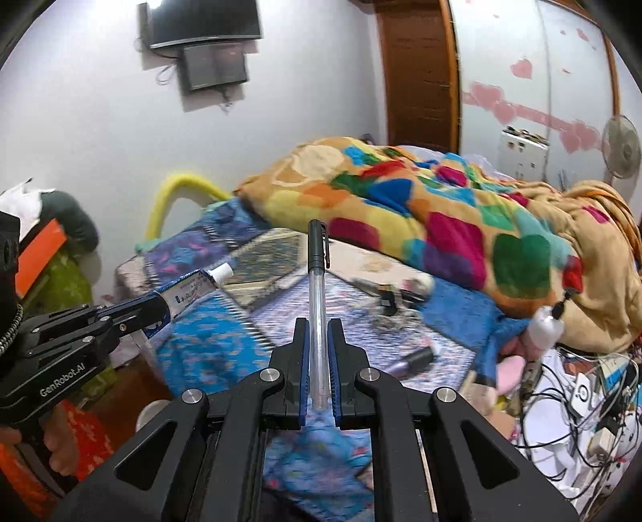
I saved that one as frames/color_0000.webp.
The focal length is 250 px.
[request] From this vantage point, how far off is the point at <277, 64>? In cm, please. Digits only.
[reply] 127.6
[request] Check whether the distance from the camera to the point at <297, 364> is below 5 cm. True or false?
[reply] False
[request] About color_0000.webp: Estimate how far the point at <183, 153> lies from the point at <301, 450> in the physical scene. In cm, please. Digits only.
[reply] 137.7
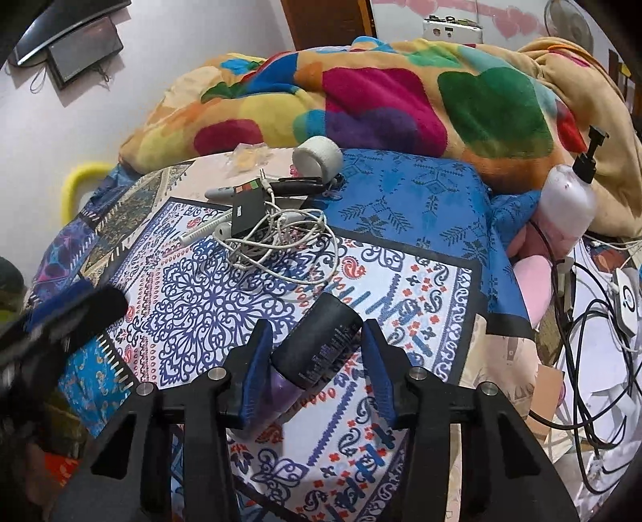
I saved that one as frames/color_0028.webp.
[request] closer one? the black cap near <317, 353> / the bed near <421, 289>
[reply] black cap
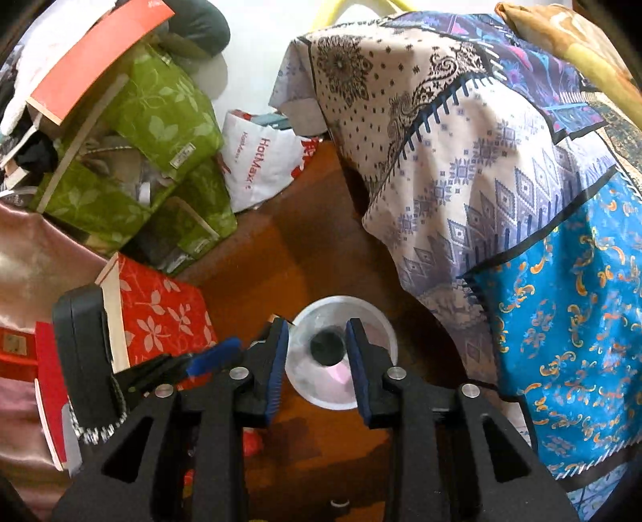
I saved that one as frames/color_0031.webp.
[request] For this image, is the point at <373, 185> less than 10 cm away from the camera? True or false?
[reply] False
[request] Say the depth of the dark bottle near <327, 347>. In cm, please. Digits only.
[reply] 49.8
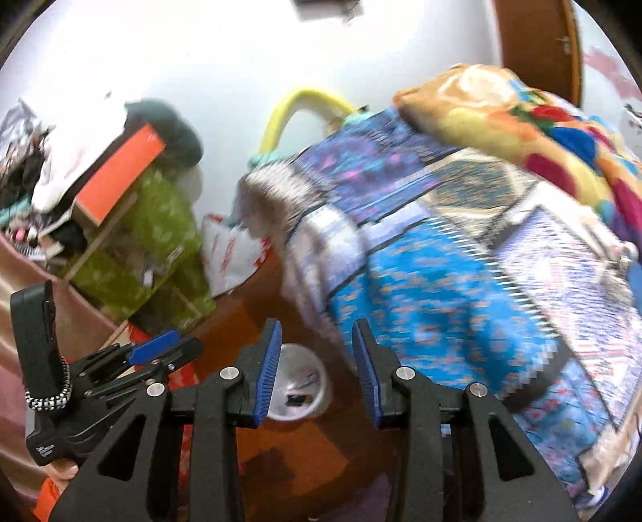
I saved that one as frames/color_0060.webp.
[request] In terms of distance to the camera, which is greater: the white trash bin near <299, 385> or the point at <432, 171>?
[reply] white trash bin near <299, 385>
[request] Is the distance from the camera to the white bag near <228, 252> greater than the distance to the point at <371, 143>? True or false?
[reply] True
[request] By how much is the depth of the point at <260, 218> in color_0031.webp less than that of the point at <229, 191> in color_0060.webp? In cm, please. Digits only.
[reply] 31.9
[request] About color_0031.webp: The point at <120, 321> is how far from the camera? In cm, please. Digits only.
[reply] 37.0
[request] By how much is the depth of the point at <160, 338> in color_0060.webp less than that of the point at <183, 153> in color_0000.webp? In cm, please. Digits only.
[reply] 91.7
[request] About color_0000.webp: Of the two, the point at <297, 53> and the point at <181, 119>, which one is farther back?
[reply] point at <297, 53>
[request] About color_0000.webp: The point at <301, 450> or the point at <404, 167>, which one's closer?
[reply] point at <301, 450>
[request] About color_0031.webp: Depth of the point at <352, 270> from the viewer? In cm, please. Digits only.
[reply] 61.3
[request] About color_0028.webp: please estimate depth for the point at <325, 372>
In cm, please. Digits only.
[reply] 11.9
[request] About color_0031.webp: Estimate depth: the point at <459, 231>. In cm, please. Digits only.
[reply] 15.8
